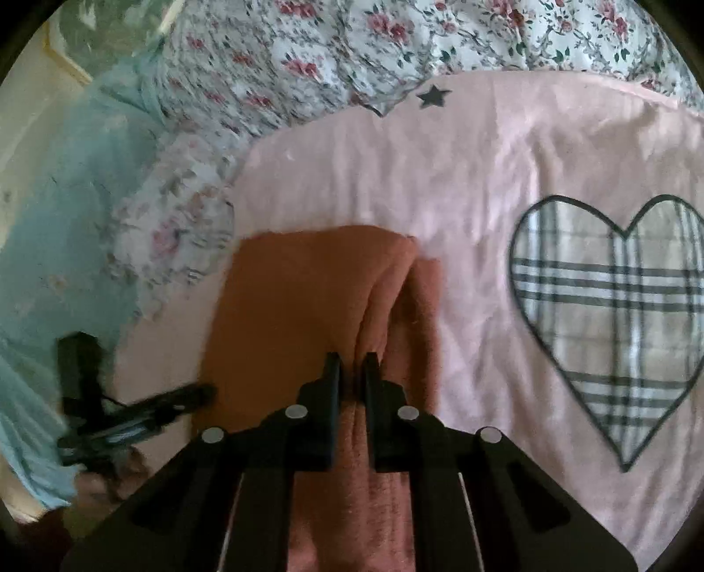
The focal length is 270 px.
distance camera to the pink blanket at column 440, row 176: 22.3 cm
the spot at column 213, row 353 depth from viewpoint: 23.3 cm
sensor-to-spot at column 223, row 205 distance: 45.9 cm
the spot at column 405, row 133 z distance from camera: 25.7 cm
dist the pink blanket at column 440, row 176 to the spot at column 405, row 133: 7.9 cm
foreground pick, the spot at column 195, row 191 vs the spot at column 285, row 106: the spot at column 285, row 106
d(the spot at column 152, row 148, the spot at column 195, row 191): 22.5 cm
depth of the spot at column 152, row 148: 47.4 cm
